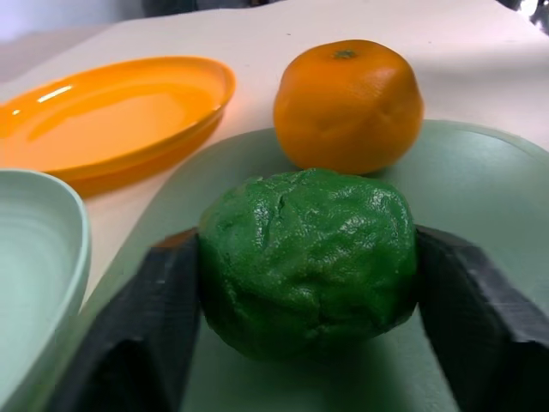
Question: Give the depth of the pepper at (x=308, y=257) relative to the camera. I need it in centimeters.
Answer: 7.8 centimeters

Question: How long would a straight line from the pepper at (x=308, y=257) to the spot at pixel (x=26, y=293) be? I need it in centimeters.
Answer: 13.0 centimeters

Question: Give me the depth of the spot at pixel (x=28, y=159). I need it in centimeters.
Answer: 23.7 centimeters

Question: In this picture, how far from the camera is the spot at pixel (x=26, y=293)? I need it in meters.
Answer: 0.140 meters

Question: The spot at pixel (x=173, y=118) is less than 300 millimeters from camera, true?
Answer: yes

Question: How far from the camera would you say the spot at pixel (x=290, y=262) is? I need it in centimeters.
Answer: 7.8 centimeters

